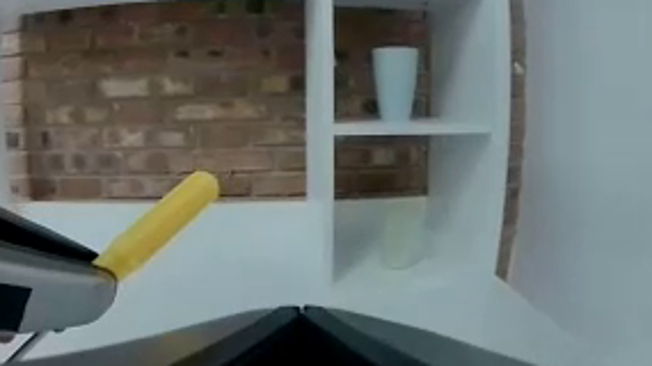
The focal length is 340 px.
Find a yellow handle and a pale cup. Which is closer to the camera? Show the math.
Yellow handle: pixel (161, 220), depth ≈ 16.8 cm
Pale cup: pixel (394, 83), depth ≈ 55.4 cm
Compare the depths: 16.8 < 55.4
Closer to the camera: yellow handle
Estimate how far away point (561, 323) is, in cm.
68.1
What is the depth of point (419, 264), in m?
0.566
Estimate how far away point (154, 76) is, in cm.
72.8
